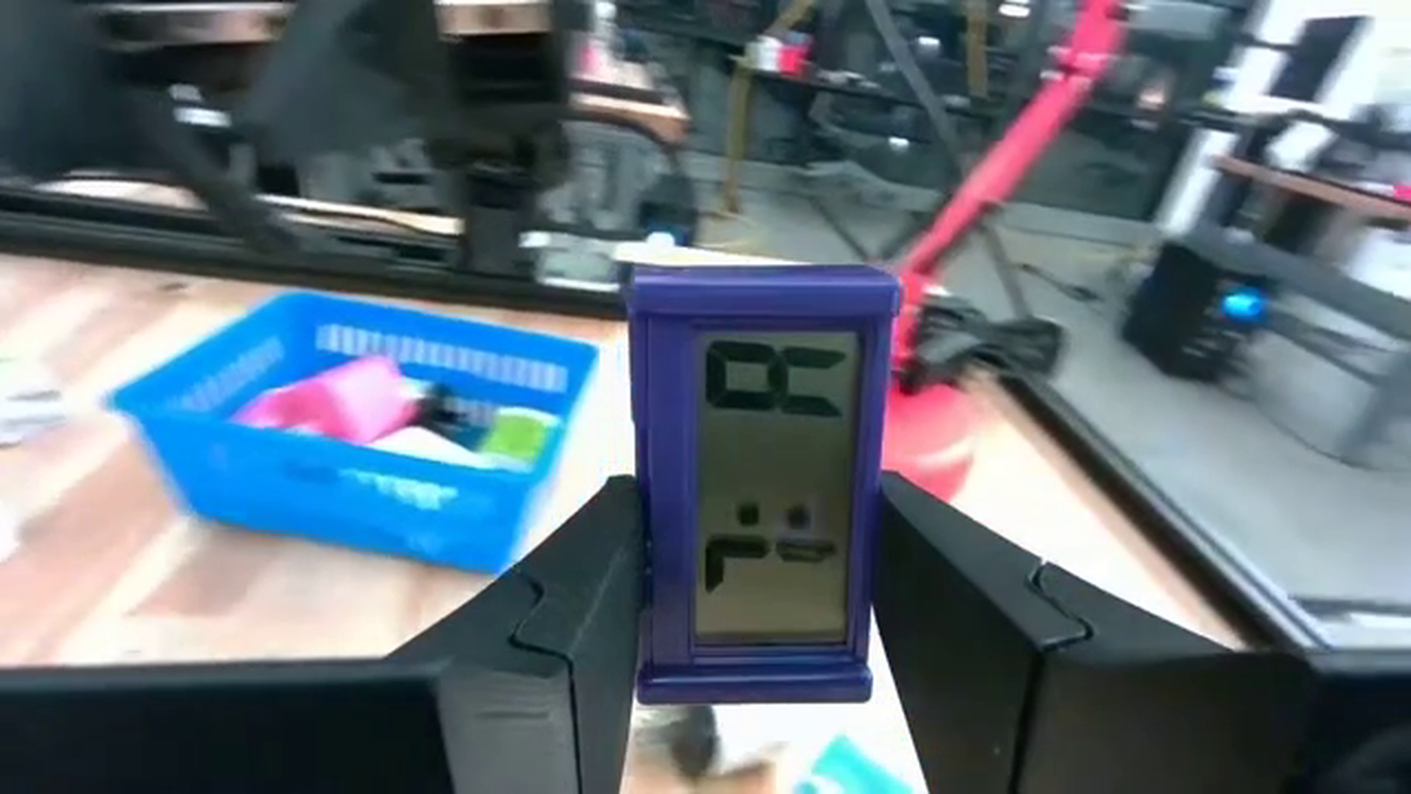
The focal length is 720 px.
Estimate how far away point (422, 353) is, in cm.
33.9
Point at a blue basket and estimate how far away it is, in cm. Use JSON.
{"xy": [272, 481], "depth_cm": 25.6}
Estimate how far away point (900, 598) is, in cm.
8.8
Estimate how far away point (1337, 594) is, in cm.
177.2
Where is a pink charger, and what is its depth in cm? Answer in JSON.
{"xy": [349, 404], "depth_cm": 28.1}
